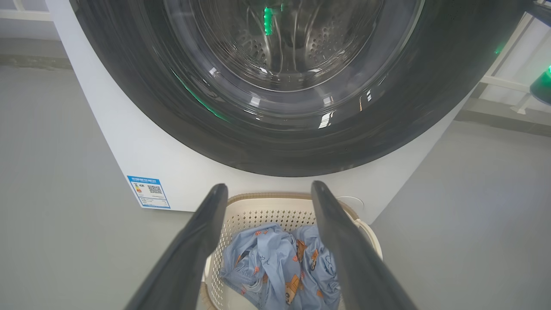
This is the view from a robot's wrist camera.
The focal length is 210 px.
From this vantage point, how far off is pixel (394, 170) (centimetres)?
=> 40.0
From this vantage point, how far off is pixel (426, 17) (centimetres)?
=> 22.2
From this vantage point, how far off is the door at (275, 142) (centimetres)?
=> 32.0
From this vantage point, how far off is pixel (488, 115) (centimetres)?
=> 112.8
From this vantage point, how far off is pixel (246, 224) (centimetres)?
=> 45.9
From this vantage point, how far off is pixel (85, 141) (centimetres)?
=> 66.2
